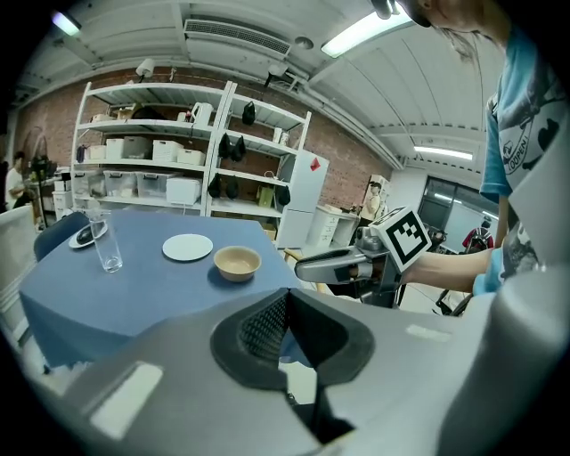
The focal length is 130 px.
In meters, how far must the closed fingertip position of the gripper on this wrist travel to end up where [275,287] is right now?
0.233

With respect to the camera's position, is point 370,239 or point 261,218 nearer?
point 370,239

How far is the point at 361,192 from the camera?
3224 millimetres

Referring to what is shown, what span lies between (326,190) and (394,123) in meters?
2.073

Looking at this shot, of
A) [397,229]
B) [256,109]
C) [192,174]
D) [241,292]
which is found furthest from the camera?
[192,174]

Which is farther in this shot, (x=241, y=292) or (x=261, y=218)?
(x=261, y=218)

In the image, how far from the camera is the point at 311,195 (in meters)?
1.885

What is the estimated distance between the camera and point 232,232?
1.771ft

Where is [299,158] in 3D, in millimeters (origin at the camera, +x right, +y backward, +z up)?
(166, -1553, 818)

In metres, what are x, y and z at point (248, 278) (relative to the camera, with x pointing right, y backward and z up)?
(-0.091, -0.299, -0.129)

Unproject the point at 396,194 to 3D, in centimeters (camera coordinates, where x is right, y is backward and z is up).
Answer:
(349.7, -349.5, 94.0)

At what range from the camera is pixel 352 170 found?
281.6cm

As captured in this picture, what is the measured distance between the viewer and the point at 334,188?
2.788m

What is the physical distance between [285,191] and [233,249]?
4.453 feet

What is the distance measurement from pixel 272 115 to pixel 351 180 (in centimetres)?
232.1

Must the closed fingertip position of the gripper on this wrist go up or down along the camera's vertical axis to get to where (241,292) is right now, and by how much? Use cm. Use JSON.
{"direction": "down", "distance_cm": 10.1}

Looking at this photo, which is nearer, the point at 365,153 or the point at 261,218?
the point at 261,218

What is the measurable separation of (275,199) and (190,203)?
114.9 centimetres

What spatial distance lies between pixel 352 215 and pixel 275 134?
6.781 ft

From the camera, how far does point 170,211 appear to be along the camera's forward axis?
47.64 inches

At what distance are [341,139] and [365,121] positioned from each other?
2.567ft

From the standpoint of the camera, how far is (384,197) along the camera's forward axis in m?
3.358

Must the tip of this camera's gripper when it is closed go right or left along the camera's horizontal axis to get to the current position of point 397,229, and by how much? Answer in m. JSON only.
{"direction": "right", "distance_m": 0.128}

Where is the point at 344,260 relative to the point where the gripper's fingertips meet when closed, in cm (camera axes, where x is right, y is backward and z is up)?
(6.8, -5.4, 0.6)

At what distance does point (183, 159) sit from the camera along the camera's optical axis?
1.077 meters

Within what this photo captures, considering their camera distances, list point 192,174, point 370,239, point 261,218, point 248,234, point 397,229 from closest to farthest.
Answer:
point 397,229, point 370,239, point 248,234, point 192,174, point 261,218

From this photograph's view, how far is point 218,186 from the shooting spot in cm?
129.3
